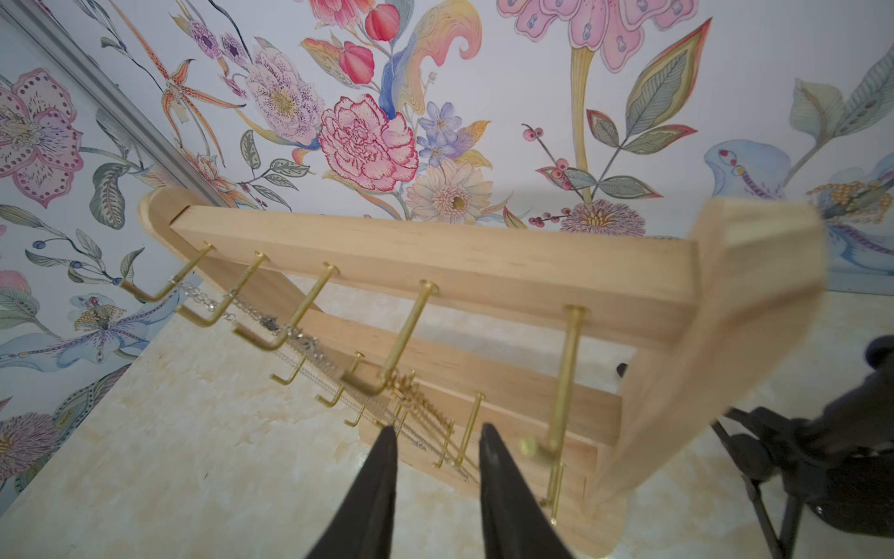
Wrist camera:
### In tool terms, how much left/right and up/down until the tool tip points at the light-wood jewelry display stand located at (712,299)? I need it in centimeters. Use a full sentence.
For a straight-on approach to the light-wood jewelry display stand, shift the end effector 5 cm right and 6 cm up.

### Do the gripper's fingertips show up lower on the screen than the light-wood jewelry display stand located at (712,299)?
Yes.

